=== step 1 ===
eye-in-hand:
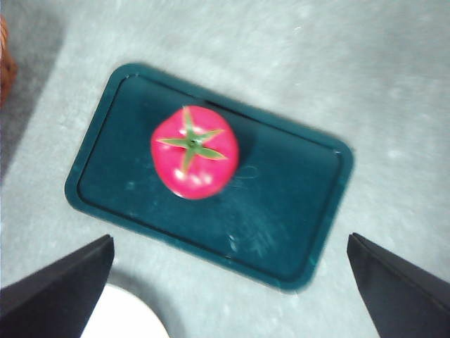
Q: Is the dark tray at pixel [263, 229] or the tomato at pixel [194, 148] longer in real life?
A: The dark tray
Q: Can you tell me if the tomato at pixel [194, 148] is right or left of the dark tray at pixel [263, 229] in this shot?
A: Left
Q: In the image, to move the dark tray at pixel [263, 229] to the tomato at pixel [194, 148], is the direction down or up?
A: Up
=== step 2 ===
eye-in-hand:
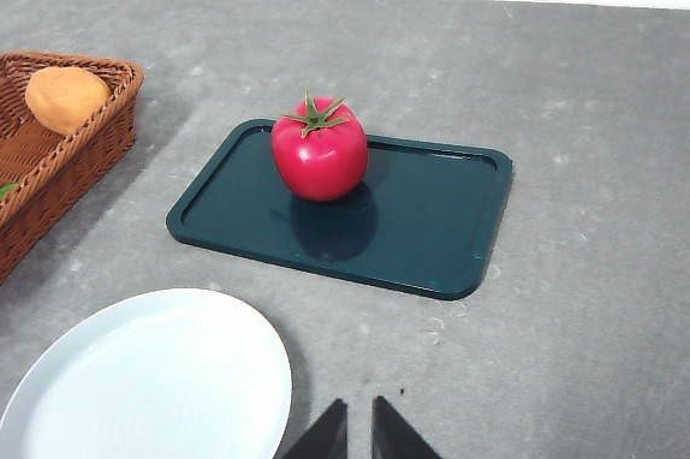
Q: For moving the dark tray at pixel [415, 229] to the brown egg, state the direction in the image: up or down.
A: Up
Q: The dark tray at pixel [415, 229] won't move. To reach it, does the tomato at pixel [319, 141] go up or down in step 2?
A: Down
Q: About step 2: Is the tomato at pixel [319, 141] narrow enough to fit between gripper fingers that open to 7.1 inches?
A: Yep
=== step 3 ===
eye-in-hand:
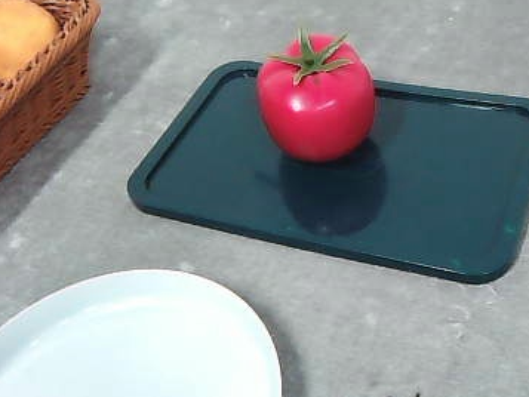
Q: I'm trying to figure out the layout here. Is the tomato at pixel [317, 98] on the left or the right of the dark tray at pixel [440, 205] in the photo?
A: Left
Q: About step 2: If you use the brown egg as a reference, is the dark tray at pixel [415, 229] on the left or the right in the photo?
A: Right
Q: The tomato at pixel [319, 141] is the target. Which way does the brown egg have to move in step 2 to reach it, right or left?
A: Right
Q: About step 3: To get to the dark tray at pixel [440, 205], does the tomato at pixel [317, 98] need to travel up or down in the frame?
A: Down
